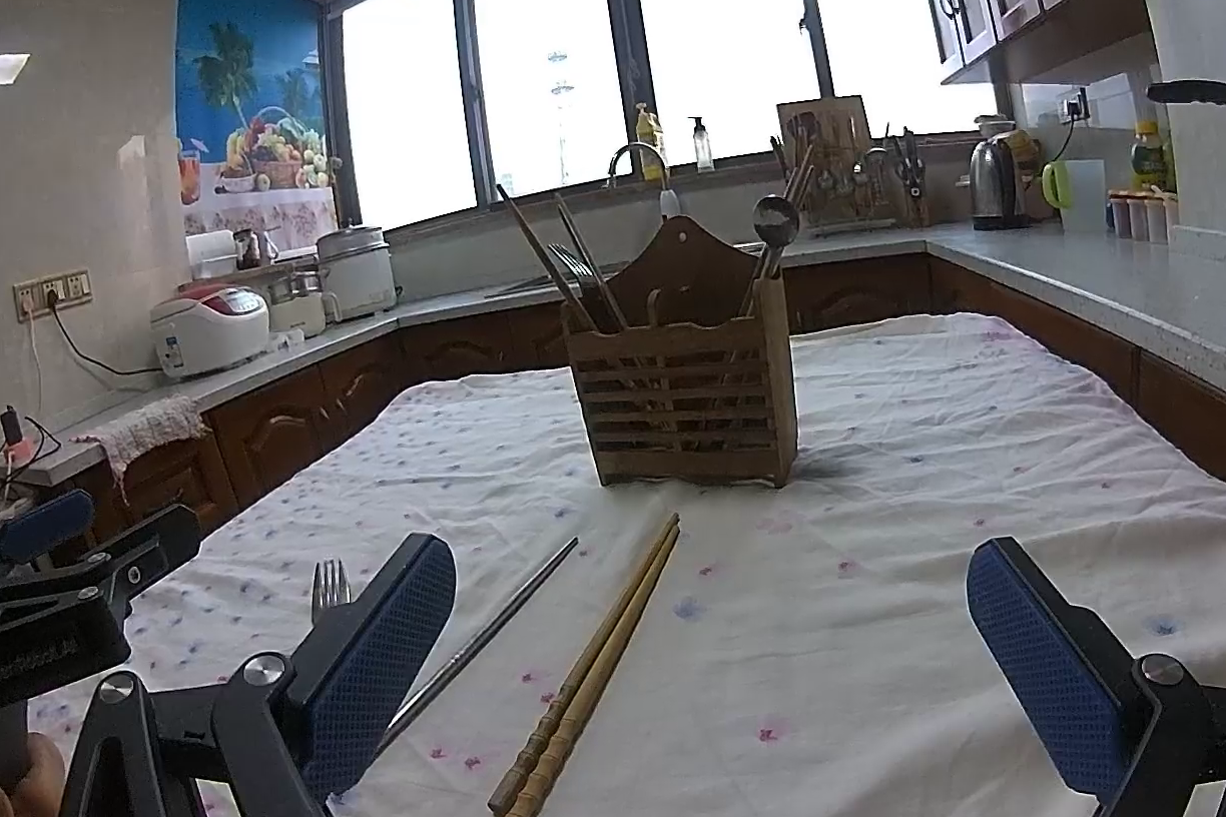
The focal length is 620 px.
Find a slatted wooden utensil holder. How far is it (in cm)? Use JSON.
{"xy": [691, 392], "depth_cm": 41.7}
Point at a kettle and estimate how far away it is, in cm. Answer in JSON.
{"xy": [997, 198], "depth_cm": 137.2}
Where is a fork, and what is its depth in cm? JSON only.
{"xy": [330, 588], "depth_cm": 31.8}
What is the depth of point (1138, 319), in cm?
46.5
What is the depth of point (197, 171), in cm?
145.6
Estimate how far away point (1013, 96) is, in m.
1.90
